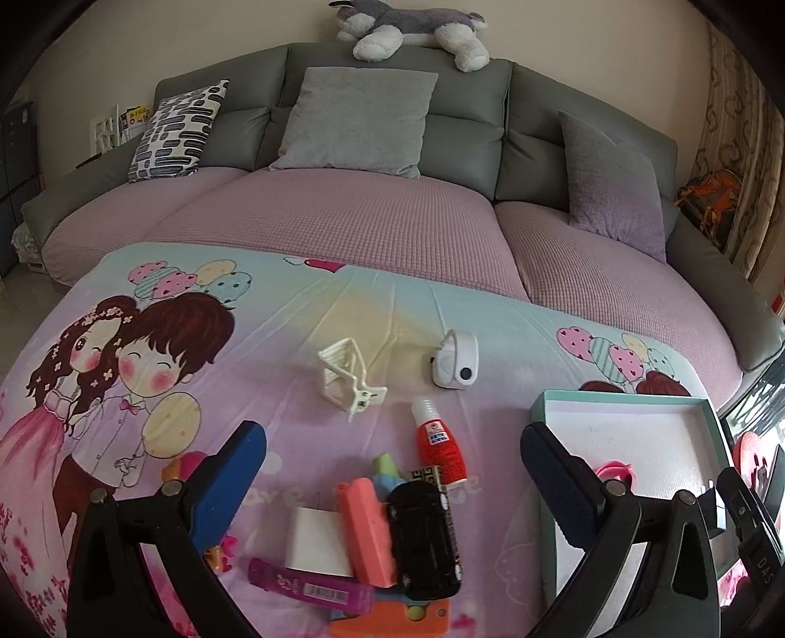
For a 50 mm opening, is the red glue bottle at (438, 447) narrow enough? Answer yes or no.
yes
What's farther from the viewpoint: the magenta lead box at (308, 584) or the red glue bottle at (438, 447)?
the red glue bottle
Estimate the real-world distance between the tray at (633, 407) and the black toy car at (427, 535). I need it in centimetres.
about 25.5 cm
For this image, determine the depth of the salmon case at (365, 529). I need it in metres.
about 0.142 m
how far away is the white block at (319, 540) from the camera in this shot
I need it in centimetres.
about 14.5 cm
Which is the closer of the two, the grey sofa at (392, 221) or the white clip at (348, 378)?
the white clip
